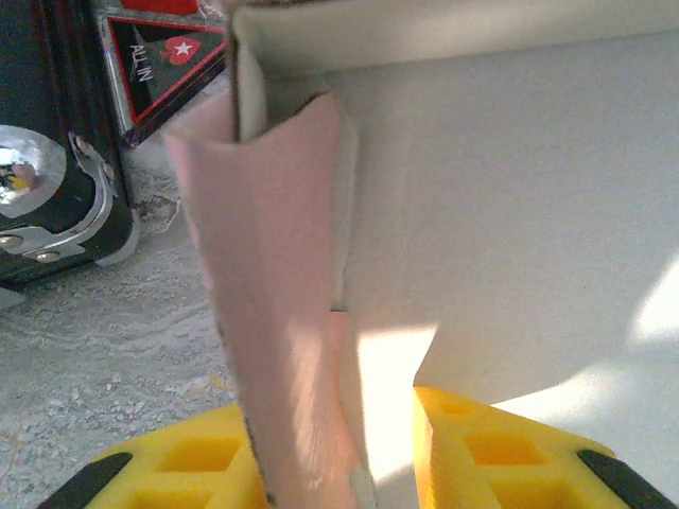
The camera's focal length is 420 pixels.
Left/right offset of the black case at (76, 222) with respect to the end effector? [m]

left 0.075

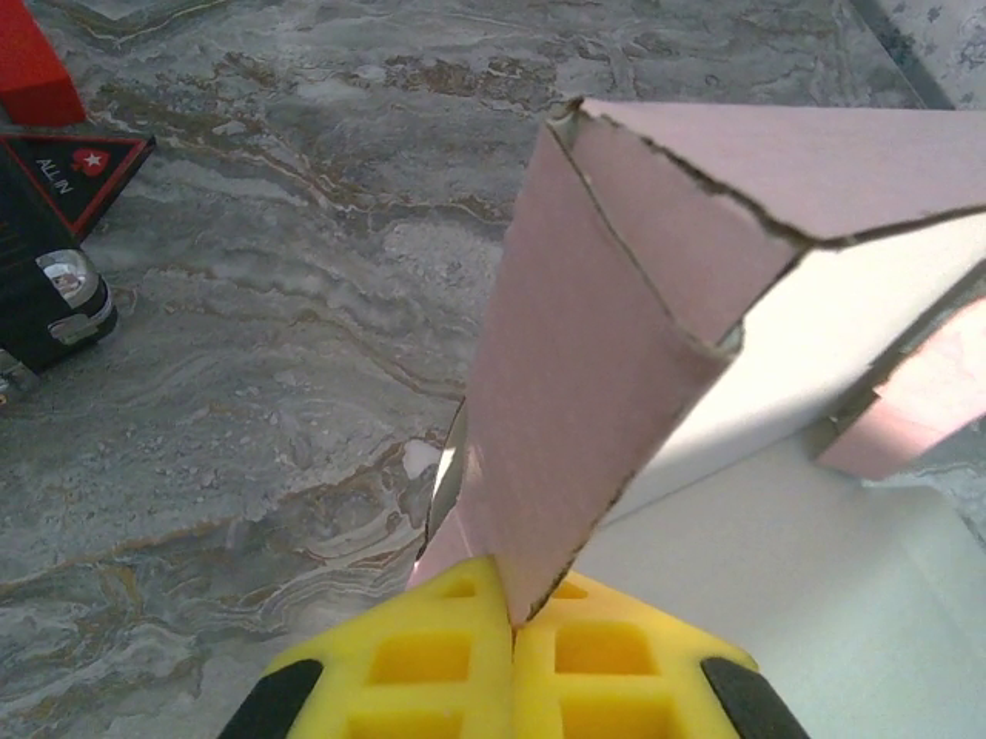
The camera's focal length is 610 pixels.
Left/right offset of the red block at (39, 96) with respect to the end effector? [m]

left 0.213

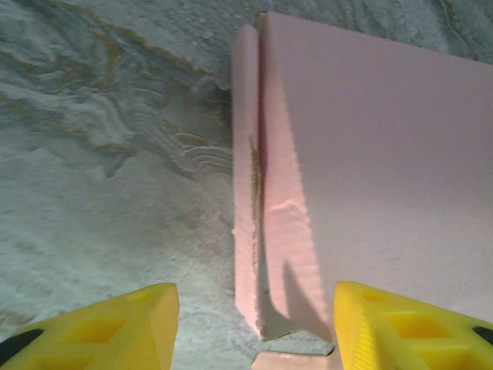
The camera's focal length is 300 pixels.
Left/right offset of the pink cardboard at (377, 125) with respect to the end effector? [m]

right 0.058

